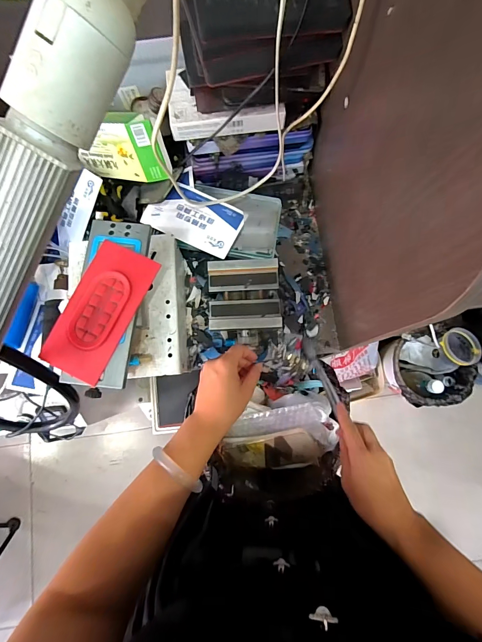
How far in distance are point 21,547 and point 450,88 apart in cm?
156.9

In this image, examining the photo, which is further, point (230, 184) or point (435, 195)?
point (230, 184)

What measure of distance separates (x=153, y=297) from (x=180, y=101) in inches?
10.47

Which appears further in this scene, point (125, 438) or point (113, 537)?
point (125, 438)

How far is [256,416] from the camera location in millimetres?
548

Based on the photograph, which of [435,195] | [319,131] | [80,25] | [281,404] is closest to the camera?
[80,25]

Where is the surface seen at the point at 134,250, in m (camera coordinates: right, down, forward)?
(-0.130, -0.086, 0.402)

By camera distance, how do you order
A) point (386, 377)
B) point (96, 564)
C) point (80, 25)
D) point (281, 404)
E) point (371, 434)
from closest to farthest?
point (80, 25), point (96, 564), point (371, 434), point (281, 404), point (386, 377)

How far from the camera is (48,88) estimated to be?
129mm

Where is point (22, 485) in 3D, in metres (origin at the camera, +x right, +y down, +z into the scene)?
(-0.788, 0.595, 1.189)

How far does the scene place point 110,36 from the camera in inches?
5.13

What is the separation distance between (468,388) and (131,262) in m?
1.07

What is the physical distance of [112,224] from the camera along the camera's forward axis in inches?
16.30

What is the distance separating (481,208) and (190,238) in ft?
1.16

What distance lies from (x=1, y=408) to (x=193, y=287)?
0.38 metres

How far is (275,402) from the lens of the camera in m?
0.58

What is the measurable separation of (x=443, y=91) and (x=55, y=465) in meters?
1.48

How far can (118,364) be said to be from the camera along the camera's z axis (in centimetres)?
38.0

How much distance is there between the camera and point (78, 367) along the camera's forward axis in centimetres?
38.3

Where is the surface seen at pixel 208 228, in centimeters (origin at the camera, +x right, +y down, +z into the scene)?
(-4.6, -13.4, 47.4)

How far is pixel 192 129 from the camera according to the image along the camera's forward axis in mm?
445

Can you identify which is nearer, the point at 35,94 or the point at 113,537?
the point at 35,94

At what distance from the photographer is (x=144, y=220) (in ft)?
1.56
